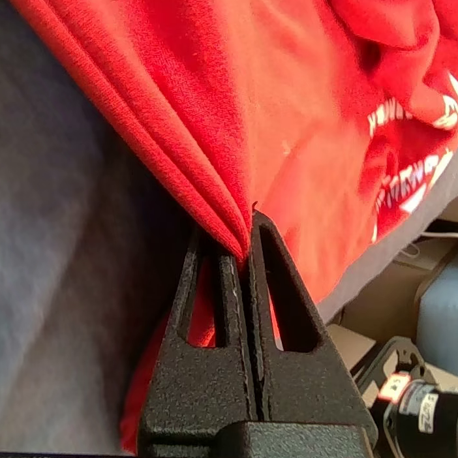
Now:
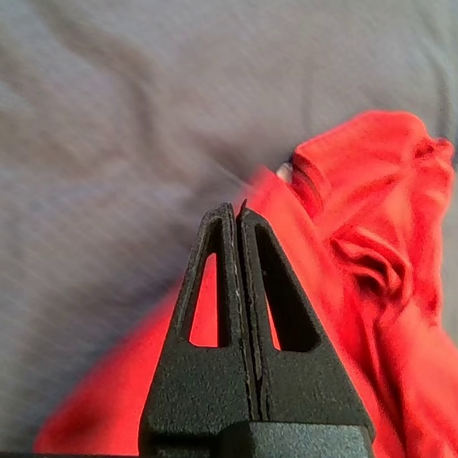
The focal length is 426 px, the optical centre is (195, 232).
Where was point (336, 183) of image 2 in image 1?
out of view
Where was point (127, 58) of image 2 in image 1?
out of view
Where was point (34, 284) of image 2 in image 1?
out of view
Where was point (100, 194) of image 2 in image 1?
out of view
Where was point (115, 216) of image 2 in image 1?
out of view
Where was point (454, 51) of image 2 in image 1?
out of view
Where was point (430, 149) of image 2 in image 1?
out of view
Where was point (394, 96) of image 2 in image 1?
out of view
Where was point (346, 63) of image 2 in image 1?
out of view
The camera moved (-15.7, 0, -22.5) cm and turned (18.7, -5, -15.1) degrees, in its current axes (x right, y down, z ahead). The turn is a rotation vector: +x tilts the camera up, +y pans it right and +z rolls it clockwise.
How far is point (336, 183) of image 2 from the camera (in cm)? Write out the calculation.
Same point in image 1: out of view, so can't triangulate
Depth by eye ~ 28.5 cm
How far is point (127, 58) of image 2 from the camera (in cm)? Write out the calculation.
Same point in image 1: out of view, so can't triangulate
Depth by eye ~ 20.9 cm
